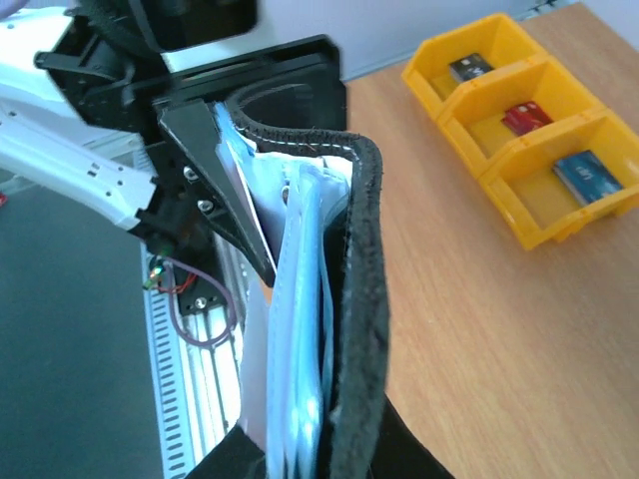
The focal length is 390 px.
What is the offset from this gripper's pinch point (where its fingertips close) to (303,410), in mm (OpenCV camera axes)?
(-3, -6, -33)

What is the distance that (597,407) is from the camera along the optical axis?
16.83 inches

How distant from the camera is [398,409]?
460 millimetres

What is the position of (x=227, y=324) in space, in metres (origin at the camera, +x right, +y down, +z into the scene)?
(-0.123, 0.122, 0.541)

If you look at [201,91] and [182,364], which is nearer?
[201,91]

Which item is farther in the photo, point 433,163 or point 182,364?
point 433,163

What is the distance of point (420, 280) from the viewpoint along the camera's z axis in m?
0.526

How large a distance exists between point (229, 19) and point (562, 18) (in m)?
0.786

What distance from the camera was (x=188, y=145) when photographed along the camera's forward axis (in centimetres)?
15.1

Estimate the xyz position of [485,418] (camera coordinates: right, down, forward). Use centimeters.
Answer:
(19.1, 20.6, 44.1)

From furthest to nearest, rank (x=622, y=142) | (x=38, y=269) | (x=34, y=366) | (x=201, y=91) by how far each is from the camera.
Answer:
(x=38, y=269) → (x=34, y=366) → (x=622, y=142) → (x=201, y=91)

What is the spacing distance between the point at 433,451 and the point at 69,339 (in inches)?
20.49

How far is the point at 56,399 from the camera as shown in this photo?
534mm

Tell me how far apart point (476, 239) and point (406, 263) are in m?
0.102

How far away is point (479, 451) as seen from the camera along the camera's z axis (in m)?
0.428

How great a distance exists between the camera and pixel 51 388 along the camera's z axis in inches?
21.32

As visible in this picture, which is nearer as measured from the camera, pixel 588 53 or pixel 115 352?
pixel 115 352

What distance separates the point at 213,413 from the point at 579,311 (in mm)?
470

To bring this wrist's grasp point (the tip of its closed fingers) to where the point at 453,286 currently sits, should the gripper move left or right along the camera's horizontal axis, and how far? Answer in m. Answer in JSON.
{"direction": "right", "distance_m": 0.179}

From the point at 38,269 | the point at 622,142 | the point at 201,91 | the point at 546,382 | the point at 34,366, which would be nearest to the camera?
the point at 201,91

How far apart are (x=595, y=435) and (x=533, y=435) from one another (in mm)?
62

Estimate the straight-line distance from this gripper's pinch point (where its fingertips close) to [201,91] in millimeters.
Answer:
128

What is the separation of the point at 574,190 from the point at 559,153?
5.5 cm

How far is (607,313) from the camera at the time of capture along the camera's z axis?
0.468 meters

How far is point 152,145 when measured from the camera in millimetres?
191

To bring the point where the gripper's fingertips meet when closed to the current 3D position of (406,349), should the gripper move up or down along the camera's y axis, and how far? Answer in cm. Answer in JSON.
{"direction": "down", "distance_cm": 10.8}

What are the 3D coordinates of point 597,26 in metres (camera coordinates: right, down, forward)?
(0.490, -0.367, 0.678)
